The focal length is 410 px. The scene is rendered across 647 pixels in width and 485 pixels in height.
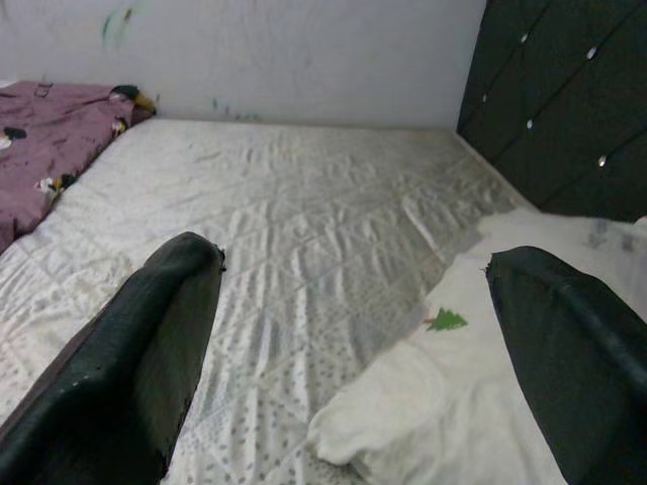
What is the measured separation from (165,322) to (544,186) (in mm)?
1047

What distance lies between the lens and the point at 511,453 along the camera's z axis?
342 mm

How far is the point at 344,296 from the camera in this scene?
0.684m

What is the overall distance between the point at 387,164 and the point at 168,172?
1.909ft

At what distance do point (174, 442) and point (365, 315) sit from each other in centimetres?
58.3

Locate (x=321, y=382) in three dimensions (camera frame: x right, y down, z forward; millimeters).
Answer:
(1, 189, 538)

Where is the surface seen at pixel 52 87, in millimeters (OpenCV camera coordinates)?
(-837, -471, 1275)

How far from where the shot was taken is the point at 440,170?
3.717ft

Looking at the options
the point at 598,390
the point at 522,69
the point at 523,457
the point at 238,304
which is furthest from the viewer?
the point at 522,69

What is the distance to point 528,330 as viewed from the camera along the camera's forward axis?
0.086m

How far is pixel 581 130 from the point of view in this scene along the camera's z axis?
841 mm

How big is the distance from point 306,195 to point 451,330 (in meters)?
0.583

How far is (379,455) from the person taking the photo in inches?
15.30

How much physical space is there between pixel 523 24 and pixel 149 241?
3.391ft

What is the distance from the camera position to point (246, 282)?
2.282ft

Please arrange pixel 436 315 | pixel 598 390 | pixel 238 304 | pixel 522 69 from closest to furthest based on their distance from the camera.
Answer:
pixel 598 390 → pixel 436 315 → pixel 238 304 → pixel 522 69

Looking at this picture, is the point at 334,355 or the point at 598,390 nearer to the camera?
the point at 598,390

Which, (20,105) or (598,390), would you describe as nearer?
(598,390)

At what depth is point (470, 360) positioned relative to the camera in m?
0.407

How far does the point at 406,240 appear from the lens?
837mm

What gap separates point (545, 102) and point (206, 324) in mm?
1070

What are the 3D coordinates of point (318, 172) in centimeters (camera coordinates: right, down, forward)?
(-0.7, -17.5, 107.6)

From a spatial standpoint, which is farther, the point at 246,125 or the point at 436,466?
the point at 246,125
